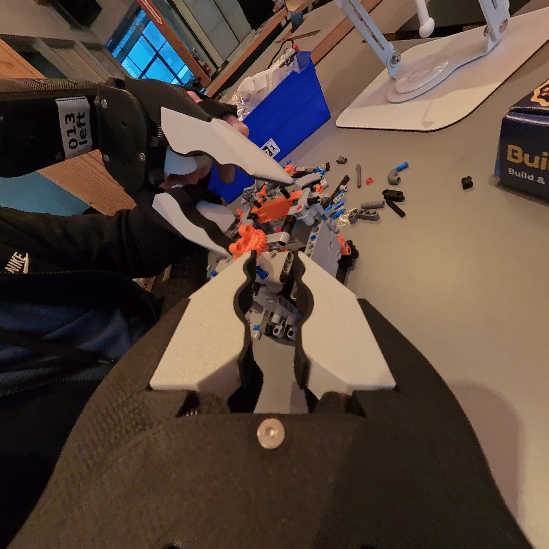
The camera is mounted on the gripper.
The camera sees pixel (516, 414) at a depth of 12 cm.
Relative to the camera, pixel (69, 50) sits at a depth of 342 cm.
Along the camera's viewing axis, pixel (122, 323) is 38 cm out.
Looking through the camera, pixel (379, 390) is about 6 cm away.
